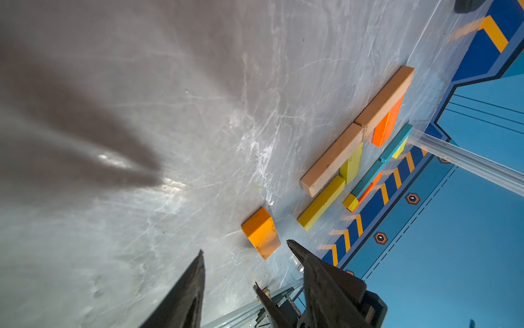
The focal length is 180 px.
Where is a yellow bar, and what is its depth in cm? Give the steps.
Position in the image: (315, 210)
Endpoints: (302, 225), (343, 179)
Size in pixels = √((343 - 302)² + (225 - 179)²) = 62 px
True size ≈ 8.8 cm
Distance = focal length × true size / size in pixels = 180 × 8.8 / 62 = 25.5 cm
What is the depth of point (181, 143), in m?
0.091
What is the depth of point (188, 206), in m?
0.116
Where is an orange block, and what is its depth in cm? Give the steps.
Position in the image: (259, 229)
Endpoints: (251, 242), (274, 225)
Size in pixels = √((274 - 251)² + (242 - 225)²) = 29 px
True size ≈ 2.7 cm
Distance = focal length × true size / size in pixels = 180 × 2.7 / 29 = 16.8 cm
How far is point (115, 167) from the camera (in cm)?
7.7
